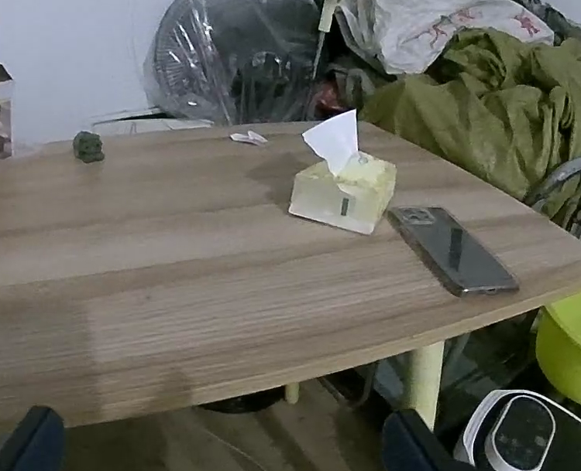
Check which of the wrapped fan at (x=237, y=52) and the tissue box at (x=343, y=187) is farther from the camera. Reply in plain English.
Probably the wrapped fan.
Estimate the distance from the camera to the white paper scrap at (x=250, y=138). Give it in inches. Reply in plain English.
29.3 in, roughly.
Give me the depth of the white appliance at (x=535, y=438). Give it in inches. Reply in plain English.
About 27.9 in.
Need the farther of the spot at (x=574, y=11) and the phone at (x=454, y=250) from the camera. Reply in plain English.
The spot at (x=574, y=11), it's more distant.
If you measured straight from the white appliance at (x=535, y=438) to the wrapped fan at (x=237, y=52) with a ruler, what would you get (inches)? Reply in plain English.
I get 36.9 in.
What's the camera depth reading for the spot at (x=135, y=257) (inches)? Reply in plain English.
I'd say 15.9 in.
Say the depth of the spot at (x=214, y=336). Give it in inches. Reply in plain English.
Somewhere near 12.5 in.
